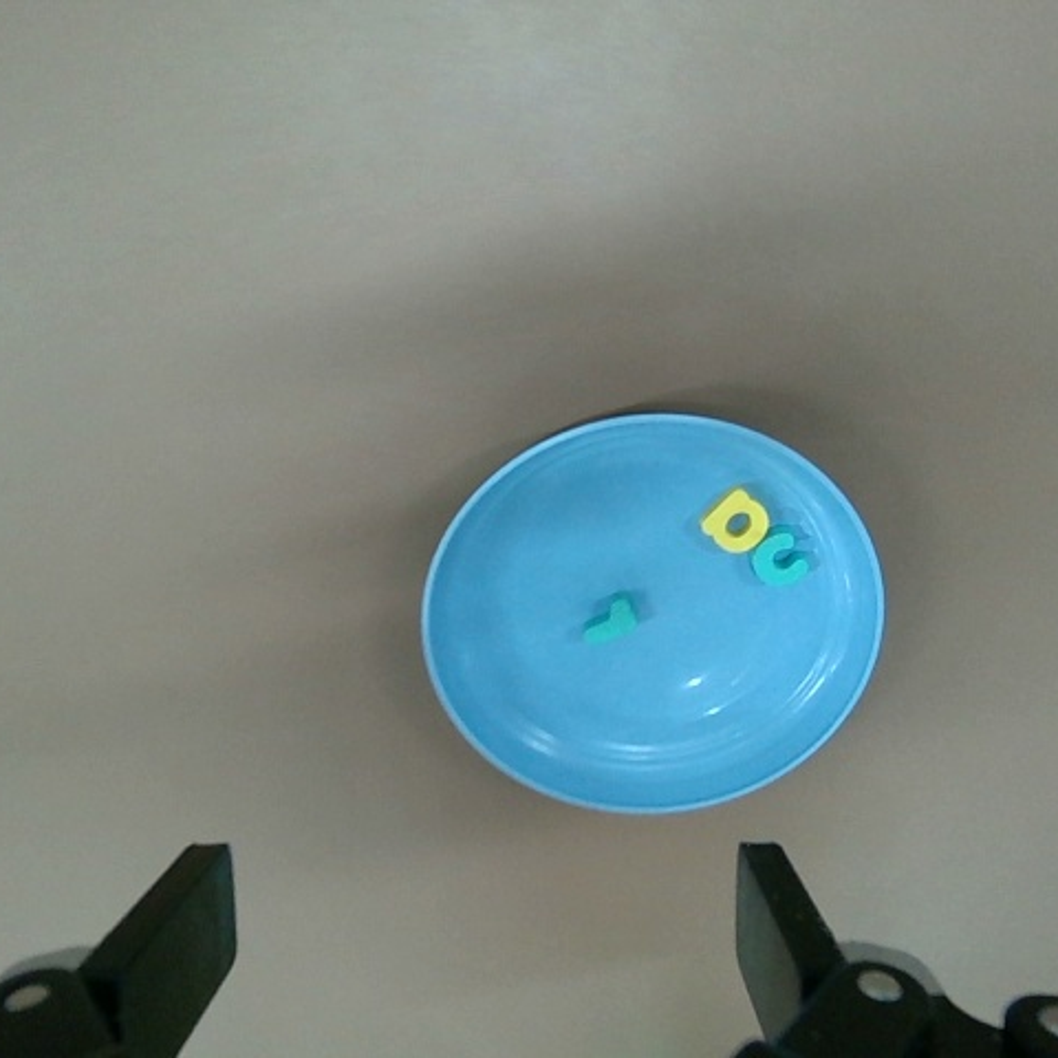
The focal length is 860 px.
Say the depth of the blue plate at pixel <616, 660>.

~396 millimeters

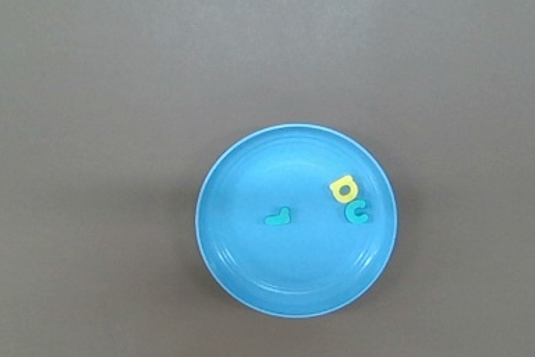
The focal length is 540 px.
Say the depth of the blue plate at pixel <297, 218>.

~547 millimeters

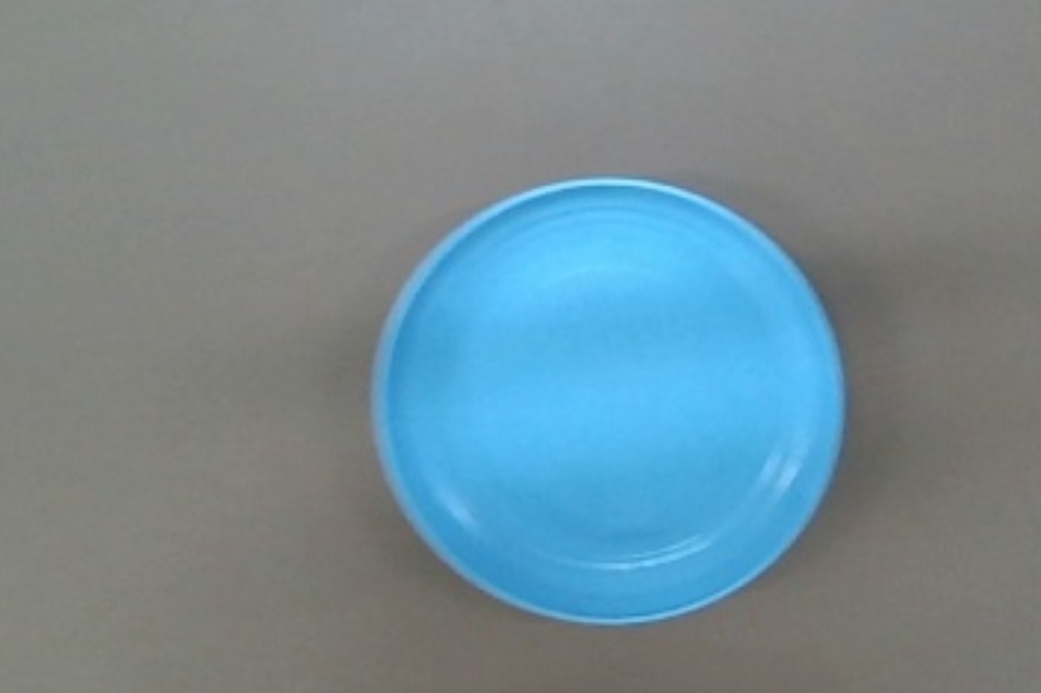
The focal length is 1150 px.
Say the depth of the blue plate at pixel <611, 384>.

~500 millimeters

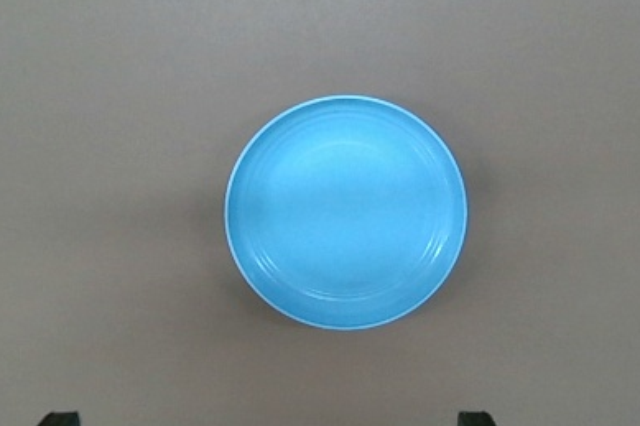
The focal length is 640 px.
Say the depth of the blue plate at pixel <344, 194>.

~534 millimeters

